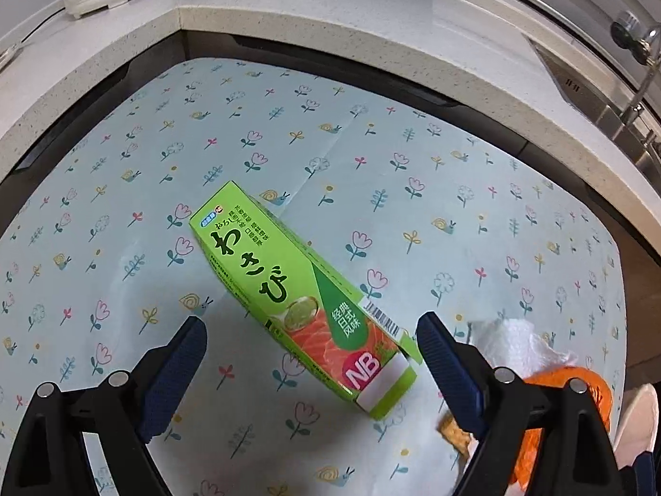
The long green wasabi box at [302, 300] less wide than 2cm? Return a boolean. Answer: False
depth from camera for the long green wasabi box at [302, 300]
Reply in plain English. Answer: Looks like 15.8cm.
